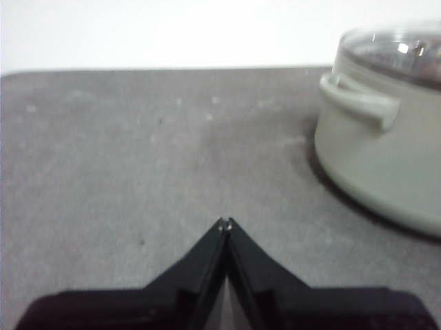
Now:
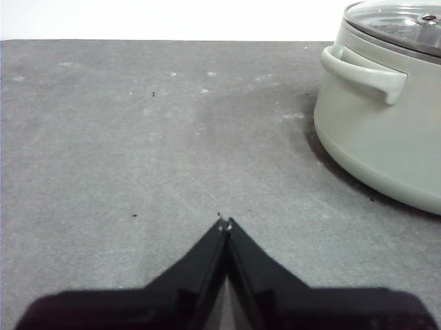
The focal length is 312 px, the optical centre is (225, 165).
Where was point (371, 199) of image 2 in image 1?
[373, 223]
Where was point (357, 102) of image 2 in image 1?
[355, 130]
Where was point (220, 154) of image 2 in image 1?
[224, 179]
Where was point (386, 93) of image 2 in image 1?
[381, 120]
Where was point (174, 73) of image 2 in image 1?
[180, 101]
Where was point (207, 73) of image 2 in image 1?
[212, 101]
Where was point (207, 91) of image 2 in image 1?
[211, 117]
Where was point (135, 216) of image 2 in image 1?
[142, 243]
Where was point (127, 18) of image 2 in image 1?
[135, 49]
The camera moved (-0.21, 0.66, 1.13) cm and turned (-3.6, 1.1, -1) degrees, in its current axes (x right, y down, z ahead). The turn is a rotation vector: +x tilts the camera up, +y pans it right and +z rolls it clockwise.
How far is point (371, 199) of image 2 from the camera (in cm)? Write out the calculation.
Same point in image 1: (373, 223)
Lens distortion: small
Corrected for the turn = (373, 223) rotated by (3.6, -1.1, 1) degrees = (363, 205)
Shift in x = 363 - 371 = -8 px, too small to triangulate
Depth ≈ 29.9 cm
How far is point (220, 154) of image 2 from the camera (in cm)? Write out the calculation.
Same point in image 1: (224, 179)
Lens distortion: small
Corrected for the turn = (224, 179) rotated by (3.6, -1.1, 1) degrees = (218, 159)
Shift in y = 159 - 154 = 5 px, too small to triangulate
Depth ≈ 34.8 cm
